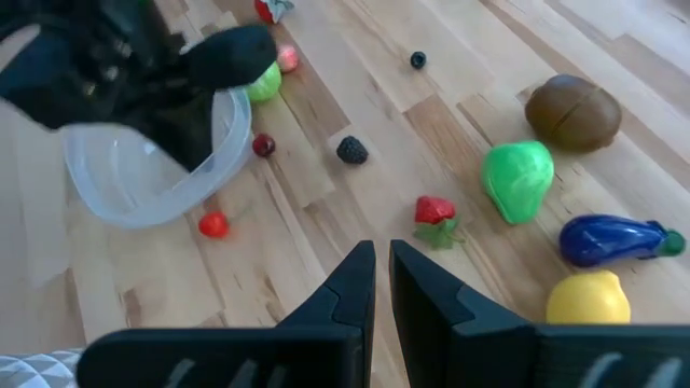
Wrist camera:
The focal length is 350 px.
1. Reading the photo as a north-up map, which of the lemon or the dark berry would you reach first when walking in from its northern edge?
The dark berry
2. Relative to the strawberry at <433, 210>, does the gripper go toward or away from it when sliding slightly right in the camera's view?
Toward
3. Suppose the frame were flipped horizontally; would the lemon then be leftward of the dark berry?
Yes
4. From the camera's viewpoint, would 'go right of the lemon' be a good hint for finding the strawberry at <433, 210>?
No
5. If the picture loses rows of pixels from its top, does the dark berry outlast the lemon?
No
